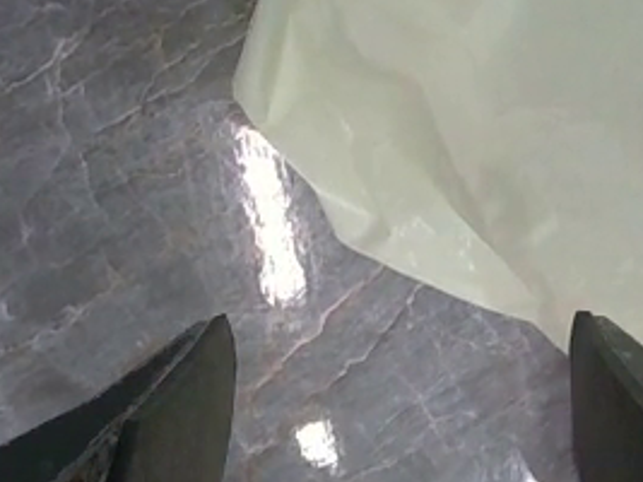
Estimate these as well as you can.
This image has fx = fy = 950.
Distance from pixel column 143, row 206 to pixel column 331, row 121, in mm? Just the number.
58
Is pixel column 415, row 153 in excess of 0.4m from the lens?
No
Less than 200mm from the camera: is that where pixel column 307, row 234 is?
No
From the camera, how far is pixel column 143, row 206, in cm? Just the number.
26.3
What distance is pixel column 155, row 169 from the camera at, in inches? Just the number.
10.2
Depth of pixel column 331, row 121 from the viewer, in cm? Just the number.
27.4
